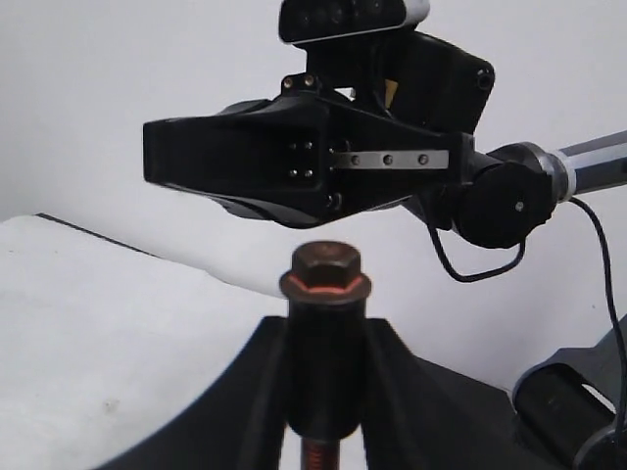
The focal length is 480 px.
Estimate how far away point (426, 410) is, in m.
0.076
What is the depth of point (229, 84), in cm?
65.3
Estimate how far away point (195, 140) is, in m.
0.165
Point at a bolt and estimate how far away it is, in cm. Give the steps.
Position in the image: (320, 263)
Edges: (292, 264), (361, 264)
Span in the image = 361 - 292 = 69 px
True span ≈ 1.5 cm
Distance = focal length * true span / span in the image = 480 * 1.5 / 69 = 10.4 cm
